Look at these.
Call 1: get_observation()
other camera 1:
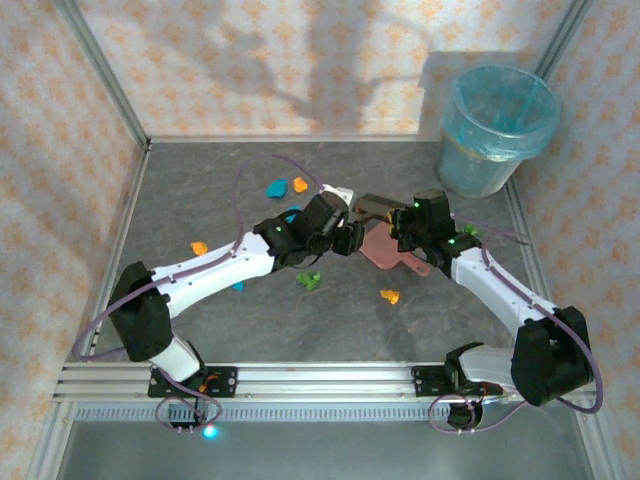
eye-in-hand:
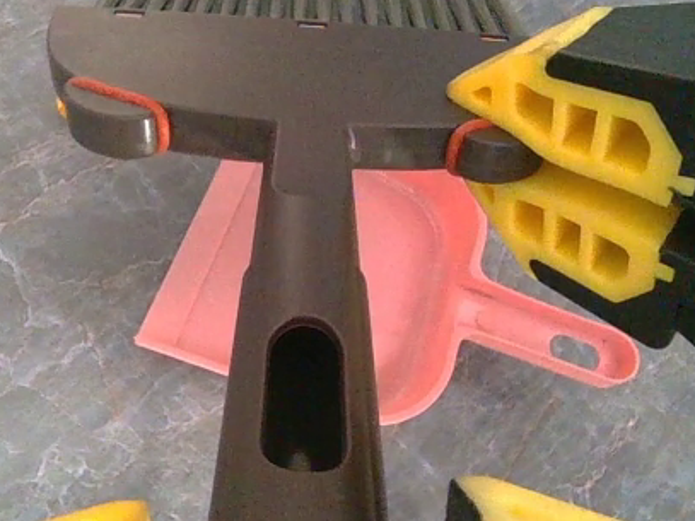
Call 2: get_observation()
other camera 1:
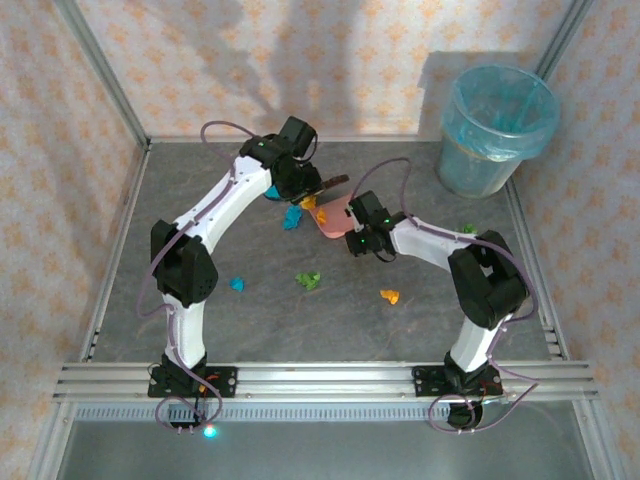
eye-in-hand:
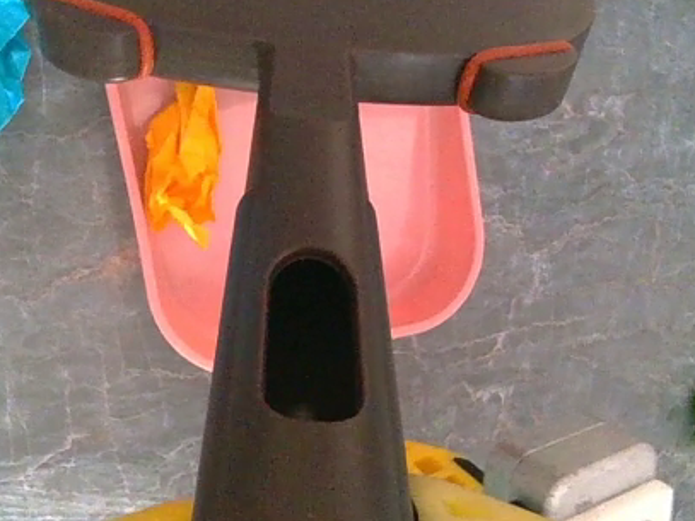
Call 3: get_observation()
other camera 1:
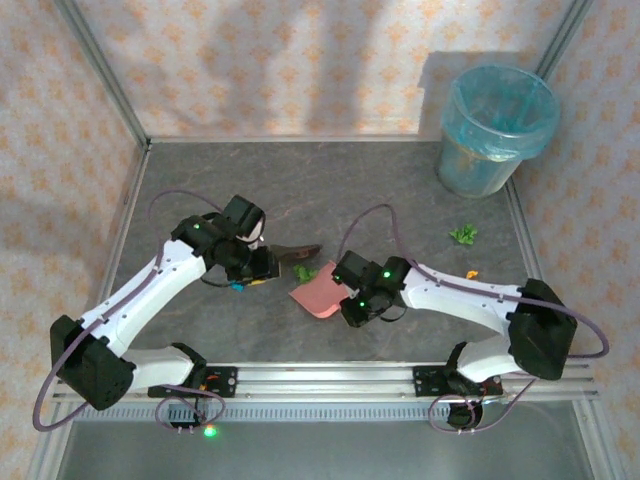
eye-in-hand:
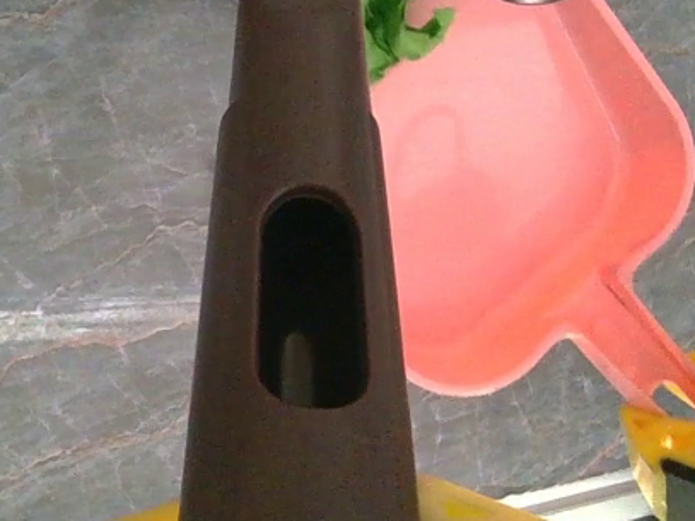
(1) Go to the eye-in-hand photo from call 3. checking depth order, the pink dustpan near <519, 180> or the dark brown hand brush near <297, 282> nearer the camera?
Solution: dark brown hand brush
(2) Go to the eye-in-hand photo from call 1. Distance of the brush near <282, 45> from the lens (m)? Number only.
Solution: 0.183
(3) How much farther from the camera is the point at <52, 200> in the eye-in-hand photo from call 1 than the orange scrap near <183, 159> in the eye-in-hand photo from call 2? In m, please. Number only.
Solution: 0.054
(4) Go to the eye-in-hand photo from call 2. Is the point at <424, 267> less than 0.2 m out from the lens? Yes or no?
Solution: No
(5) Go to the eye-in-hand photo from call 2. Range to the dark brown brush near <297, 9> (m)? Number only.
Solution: 0.148
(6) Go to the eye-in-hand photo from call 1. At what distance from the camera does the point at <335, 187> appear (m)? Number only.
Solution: 0.133
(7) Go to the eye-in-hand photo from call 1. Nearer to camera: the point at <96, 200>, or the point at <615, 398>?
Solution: point at <96, 200>
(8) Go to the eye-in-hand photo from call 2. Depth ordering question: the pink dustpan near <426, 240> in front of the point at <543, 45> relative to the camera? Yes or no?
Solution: No
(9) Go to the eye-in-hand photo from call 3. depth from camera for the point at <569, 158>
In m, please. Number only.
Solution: 0.275
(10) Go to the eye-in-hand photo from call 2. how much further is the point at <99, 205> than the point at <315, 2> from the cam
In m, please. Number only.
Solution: 0.086
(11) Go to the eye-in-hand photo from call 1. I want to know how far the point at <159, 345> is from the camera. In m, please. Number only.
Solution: 0.271
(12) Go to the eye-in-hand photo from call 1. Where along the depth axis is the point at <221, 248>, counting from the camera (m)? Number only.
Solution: 0.300
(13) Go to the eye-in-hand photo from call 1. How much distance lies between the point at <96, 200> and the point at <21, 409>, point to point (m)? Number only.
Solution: 0.094
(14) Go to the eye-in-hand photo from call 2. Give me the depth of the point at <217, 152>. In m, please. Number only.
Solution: 0.239
